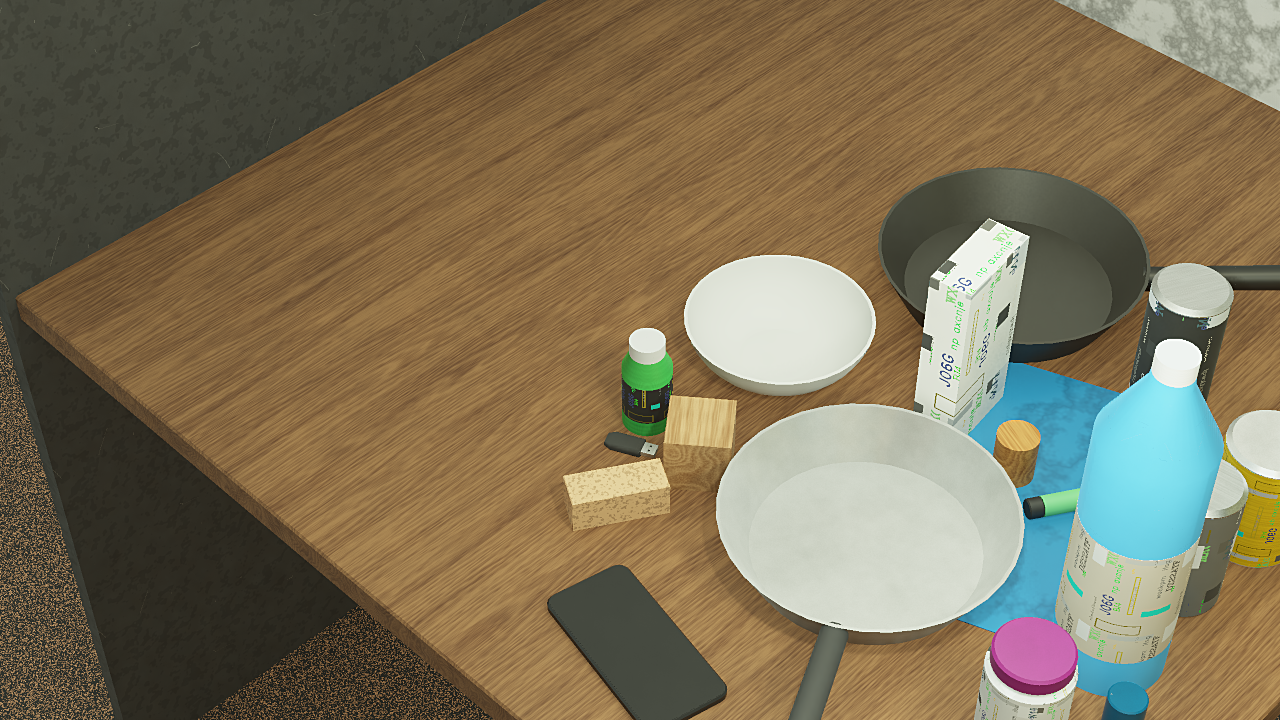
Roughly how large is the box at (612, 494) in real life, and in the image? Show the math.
True size ~ 8.4 cm
Edge pixels: (565, 503), (668, 484)
Size in the image = sqrt((668 - 565)**2 + (503 - 484)**2) = 105 px
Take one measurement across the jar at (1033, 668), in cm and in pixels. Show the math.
True size ~ 6.4 cm
Edge pixels: (983, 668), (1077, 668)
Size in the image = 1077 - 983 = 94 px
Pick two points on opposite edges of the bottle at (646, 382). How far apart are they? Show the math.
True size ~ 4.1 cm
Edge pixels: (622, 382), (672, 382)
Size in the image = 672 - 622 = 50 px
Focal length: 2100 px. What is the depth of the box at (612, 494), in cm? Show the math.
Distance from the camera = focal length * true size / size in the image = 2100 * 8.4 / 105 = 168.0 cm
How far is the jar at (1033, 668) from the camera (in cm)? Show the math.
Distance from the camera = focal length * true size / size in the image = 2100 * 6.4 / 94 = 143.0 cm
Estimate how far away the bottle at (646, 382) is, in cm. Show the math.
Distance from the camera = focal length * true size / size in the image = 2100 * 4.1 / 50 = 172.2 cm
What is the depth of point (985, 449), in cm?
169.1
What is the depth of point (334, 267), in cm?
192.1
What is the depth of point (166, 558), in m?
2.232
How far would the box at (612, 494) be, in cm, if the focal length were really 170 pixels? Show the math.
Distance from the camera = focal length * true size / size in the image = 170 * 8.4 / 105 = 13.6 cm
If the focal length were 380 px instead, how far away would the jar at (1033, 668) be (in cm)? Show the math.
Distance from the camera = focal length * true size / size in the image = 380 * 6.4 / 94 = 25.9 cm
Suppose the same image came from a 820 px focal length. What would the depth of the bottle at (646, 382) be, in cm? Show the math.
Distance from the camera = focal length * true size / size in the image = 820 * 4.1 / 50 = 67.2 cm
